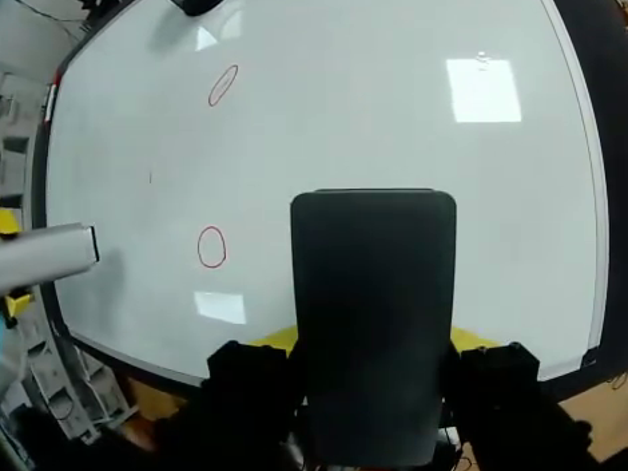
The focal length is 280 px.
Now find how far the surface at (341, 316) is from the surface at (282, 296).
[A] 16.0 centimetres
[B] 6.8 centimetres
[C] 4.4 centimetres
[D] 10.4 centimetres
[A] 16.0 centimetres
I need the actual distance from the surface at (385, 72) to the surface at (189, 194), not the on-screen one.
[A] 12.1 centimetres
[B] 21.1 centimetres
[B] 21.1 centimetres
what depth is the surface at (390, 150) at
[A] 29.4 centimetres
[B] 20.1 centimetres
[B] 20.1 centimetres
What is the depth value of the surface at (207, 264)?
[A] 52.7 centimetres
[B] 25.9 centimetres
[B] 25.9 centimetres
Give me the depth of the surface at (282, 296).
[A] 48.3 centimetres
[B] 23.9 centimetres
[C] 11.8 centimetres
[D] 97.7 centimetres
[B] 23.9 centimetres
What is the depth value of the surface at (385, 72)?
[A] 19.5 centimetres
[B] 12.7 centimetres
[A] 19.5 centimetres
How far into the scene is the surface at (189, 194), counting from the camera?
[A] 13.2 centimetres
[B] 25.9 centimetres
[B] 25.9 centimetres
